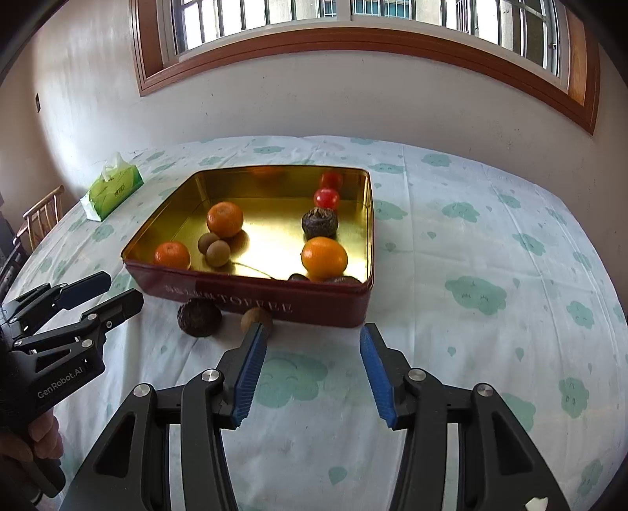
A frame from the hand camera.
Operator: What's the camera's distance to the dark wrinkled fruit near 319,223? Measure in centimetres.
Robot: 23.9
Operator: What's the camera's distance to the red tomato near 327,197? Measure in centimetres.
Robot: 26.9
Operator: What's the camera's distance to the green tissue pack near 114,192? Measure in centimetres.
Robot: 34.1
Operator: What's the camera's distance to the surface at 292,253? Measure in centimetres.
Robot: 24.2
Operator: What's the camera's distance to the surface at 261,84? Measure in centimetres.
Robot: 52.3
Operator: What's the camera's distance to the surface at 202,309? Measure in centimetres.
Robot: 17.7
Operator: I want to know how far the surface at 451,186 is from the camera. Measure in centimetres.
Robot: 33.5
